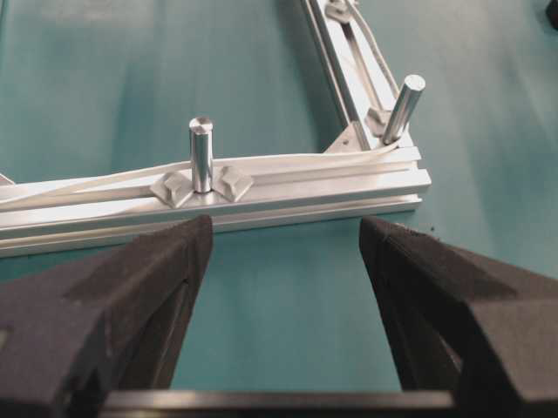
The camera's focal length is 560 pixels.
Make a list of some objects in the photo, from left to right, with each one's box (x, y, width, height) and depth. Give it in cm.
aluminum extrusion frame: [0, 0, 431, 257], 34.3 cm
metal cylindrical peg: [189, 117, 24, 76], 27.7 cm
metal cylindrical peg: [382, 75, 43, 70], 31.0 cm

